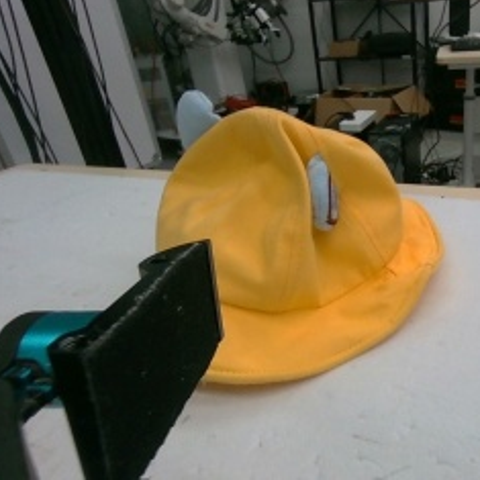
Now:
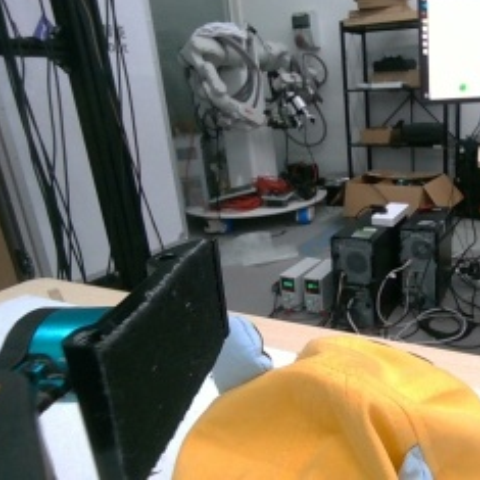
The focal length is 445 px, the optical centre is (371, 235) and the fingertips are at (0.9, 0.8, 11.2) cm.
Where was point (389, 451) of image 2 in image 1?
[299, 153]
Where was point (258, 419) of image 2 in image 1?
[215, 160]
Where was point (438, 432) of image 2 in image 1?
[332, 147]
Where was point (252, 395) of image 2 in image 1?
[209, 140]
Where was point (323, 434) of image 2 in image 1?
[259, 162]
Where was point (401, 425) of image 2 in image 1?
[306, 138]
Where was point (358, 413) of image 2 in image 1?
[276, 129]
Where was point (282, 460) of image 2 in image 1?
[233, 184]
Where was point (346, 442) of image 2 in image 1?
[273, 159]
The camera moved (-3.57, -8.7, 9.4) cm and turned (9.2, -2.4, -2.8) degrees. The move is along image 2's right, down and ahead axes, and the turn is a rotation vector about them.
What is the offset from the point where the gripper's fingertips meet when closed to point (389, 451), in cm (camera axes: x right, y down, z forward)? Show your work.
Same point in image 1: (299, 153)
Lens distortion: small
Without the rotation = (299, 153) rotated by (-9.2, 2.4, 2.8) degrees = (321, 223)
Parallax in y = 223 − 451 = -228 px
Pixels from centre = 223 − 235 = -12 px
Depth = (focal length × move down − pixels from centre × move ahead) / parallax = (445 × (-8.7) − (-12) × 9.4) / (-228) = (-3871.5 − (-112.8)) / (-228) = -3758.7 / (-228) = 16.5 cm
Right of the camera = (x − centre x) × depth / focal length = (389 − 371) × 16.5 / 445 = 0.7 cm
Down from the camera = (y − centre y) × depth / focal length = (451 − 235) × 16.5 / 445 = 8.0 cm
Offset = (right, down, depth) − fingertips = (0.7, 8.0, 16.5) − (0.9, 0.8, 11.2) = (-0.2, 7.2, 5.3) cm
If I closed now, would that point be between the fingertips? no
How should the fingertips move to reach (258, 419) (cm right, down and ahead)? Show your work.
Same point in image 1: (215, 160)
Lens distortion: small
Without the rotation = (215, 160) rotated by (-9.2, 2.4, 2.8) degrees = (240, 226)
Parallax in y = 226 − 419 = -193 px
Pixels from centre = 226 − 235 = -9 px
Depth = (focal length × move down − pixels from centre × move ahead) / parallax = (445 × (-8.7) − (-9) × 9.4) / (-193) = (-3871.5 − (-84.6)) / (-193) = -3786.9 / (-193) = 19.6 cm
Right of the camera = (x − centre x) × depth / focal length = (258 − 371) × 19.6 / 445 = -5.0 cm
Down from the camera = (y − centre y) × depth / focal length = (419 − 235) × 19.6 / 445 = 8.1 cm
Offset = (right, down, depth) − fingertips = (-5.0, 8.1, 19.6) − (0.9, 0.8, 11.2) = (-5.9, 7.3, 8.4) cm
If I closed now, would that point be between the fingertips? no
